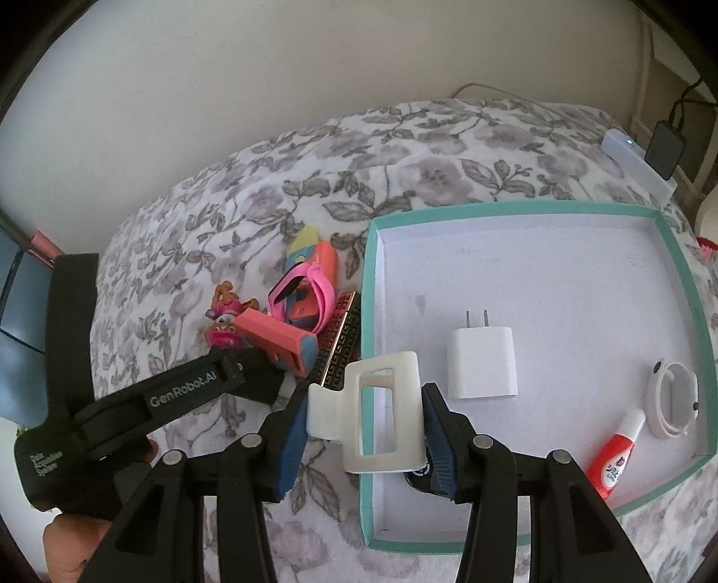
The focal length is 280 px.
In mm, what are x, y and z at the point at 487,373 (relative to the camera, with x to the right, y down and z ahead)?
(70, 33, 144)

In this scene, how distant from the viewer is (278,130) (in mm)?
417

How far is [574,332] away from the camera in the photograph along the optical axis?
6.22 inches

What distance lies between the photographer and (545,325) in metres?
0.17

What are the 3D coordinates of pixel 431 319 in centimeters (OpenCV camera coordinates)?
(4.9, 0.2, 19.7)

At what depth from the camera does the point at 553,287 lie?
17.5 cm

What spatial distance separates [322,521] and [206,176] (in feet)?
1.94

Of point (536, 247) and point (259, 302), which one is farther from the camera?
point (259, 302)

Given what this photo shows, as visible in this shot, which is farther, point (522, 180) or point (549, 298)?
point (522, 180)

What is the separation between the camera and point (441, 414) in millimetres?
96

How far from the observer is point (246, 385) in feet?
0.59

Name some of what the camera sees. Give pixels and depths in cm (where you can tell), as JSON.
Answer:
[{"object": "teal tray", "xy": [682, 278]}, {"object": "white charger", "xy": [483, 363], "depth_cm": 14.7}, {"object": "red tube", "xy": [622, 458]}, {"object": "white band", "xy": [673, 404]}, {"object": "black-and-gold patterned box", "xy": [341, 350], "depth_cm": 19.1}]

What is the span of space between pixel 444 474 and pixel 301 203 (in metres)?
0.30

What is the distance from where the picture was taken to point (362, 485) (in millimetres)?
141

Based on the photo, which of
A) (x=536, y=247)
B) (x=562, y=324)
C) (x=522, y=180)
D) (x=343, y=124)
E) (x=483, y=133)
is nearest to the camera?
(x=562, y=324)

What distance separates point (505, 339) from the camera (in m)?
0.15

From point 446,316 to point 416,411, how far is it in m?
0.10

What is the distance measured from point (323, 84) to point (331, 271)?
368 mm
